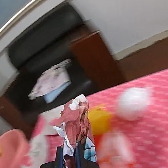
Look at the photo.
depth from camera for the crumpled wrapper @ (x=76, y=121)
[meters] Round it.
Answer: approximately 0.13 m
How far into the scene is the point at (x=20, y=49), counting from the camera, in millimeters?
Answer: approximately 1326 mm
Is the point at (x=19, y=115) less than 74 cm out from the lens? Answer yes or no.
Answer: no
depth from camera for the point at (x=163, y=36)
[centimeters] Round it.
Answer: approximately 144 cm
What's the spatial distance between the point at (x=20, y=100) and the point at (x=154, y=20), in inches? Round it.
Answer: approximately 58 in
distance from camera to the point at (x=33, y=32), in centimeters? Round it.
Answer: approximately 129 cm
